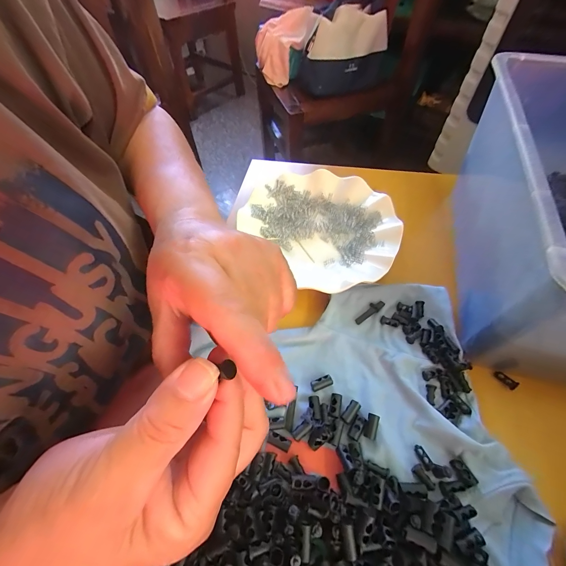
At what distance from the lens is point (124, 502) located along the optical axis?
0.340 ft

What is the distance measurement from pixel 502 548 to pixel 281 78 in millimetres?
1152

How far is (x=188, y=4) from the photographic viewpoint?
1.931 meters

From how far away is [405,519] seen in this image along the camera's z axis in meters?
0.182

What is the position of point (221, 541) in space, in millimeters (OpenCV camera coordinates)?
(-39, 162, 176)

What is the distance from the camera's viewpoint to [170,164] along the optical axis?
236 millimetres

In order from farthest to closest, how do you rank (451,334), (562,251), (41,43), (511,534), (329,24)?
(329,24), (451,334), (511,534), (41,43), (562,251)

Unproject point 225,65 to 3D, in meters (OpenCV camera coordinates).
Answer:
(-0.409, -1.550, 1.995)

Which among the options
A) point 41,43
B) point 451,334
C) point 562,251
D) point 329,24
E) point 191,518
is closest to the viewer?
point 191,518

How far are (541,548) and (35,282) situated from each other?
0.341m

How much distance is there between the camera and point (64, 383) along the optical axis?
0.576ft

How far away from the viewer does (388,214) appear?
330mm

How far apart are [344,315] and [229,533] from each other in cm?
18.6

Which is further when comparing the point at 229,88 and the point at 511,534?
the point at 229,88

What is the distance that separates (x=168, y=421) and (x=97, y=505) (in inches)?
1.36

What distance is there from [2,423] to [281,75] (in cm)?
110.6

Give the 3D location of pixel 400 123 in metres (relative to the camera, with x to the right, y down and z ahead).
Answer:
(0.488, -0.661, 1.158)

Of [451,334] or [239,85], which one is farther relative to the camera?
[239,85]

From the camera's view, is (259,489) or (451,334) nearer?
(259,489)

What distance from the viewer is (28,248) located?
14.4cm

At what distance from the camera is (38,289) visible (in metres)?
0.153

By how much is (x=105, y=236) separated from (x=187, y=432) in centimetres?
13.2

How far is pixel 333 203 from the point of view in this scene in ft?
1.173
